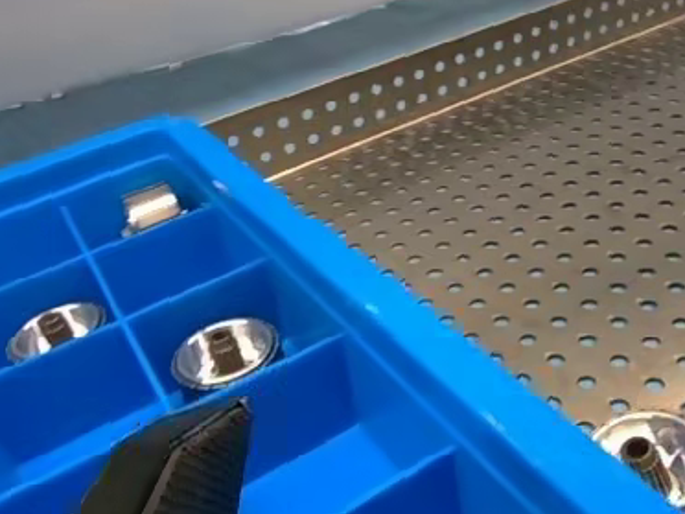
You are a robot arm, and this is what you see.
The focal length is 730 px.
**Question:** How far is the shared tray rims at (x=424, y=327) from me, looking through this camera?
**Answer:** 6.8 inches

**Question:** How far is point (x=420, y=319) from me, looking through this camera?
**Answer:** 6.9 inches

**Question:** How far is point (x=509, y=446) from me, looking through this camera?
**Answer:** 5.4 inches

**Question:** How far is point (x=406, y=255) from me, looking through this camera?
**Answer:** 12.9 inches

**Question:** How far is point (x=308, y=115) from me, looking through this camera?
**Answer:** 16.9 inches

